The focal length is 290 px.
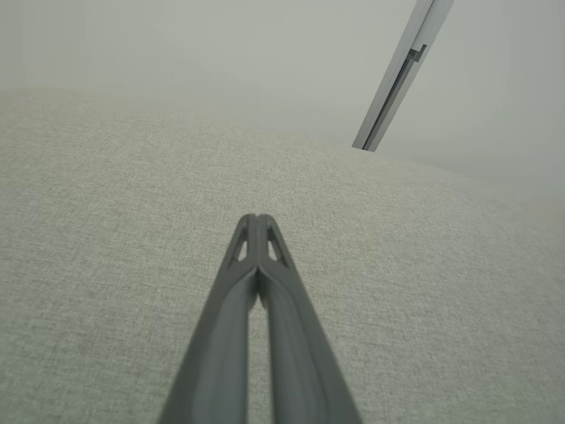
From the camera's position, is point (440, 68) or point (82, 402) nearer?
point (82, 402)

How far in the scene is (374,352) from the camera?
175 mm

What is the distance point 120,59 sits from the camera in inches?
23.86

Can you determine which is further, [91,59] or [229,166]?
[91,59]

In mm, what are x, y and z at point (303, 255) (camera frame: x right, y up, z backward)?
(16, -32, -215)

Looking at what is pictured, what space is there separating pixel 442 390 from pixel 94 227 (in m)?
0.24

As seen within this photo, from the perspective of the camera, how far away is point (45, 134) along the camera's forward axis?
25.8 centimetres

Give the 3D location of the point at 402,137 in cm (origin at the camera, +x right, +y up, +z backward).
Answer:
(29.7, 18.6, -72.6)

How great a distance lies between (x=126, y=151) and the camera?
26.4cm

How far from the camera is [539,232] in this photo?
345 mm

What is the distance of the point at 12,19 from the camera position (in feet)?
1.80

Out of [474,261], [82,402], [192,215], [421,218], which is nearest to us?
[82,402]

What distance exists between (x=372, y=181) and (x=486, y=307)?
16.5cm

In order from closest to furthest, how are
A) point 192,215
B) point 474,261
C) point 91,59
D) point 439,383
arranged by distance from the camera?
point 439,383 → point 192,215 → point 474,261 → point 91,59

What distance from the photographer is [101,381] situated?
12.8 centimetres

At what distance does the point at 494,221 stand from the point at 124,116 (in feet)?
1.47

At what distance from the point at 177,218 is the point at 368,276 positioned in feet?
0.49

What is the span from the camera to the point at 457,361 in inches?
7.27

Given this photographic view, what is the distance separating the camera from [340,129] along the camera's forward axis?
27.82 inches

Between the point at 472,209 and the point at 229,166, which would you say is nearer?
the point at 229,166

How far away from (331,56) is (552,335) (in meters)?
0.58

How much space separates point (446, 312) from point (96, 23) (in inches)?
30.67

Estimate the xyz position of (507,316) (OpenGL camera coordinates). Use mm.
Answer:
(169, -79, -223)
